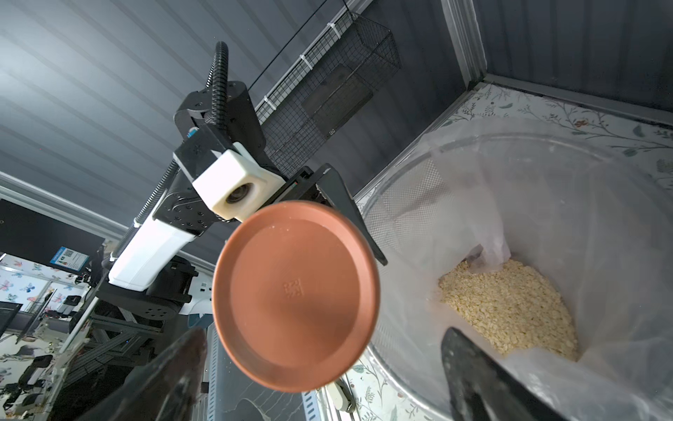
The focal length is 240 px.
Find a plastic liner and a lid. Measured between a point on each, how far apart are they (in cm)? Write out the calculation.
Plastic liner: at (498, 187), depth: about 27.2 cm
Lid: at (295, 281), depth: about 10.0 cm
Gap in the image plane: about 21.9 cm
Depth gap = 27.2 - 10.0 = 17.2 cm
Distance = sqrt(gap in the image plane^2 + depth gap^2) = sqrt(21.9^2 + 17.2^2) = 27.8 cm
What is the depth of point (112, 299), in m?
0.373
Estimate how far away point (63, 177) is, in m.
0.543
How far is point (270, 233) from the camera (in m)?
0.105
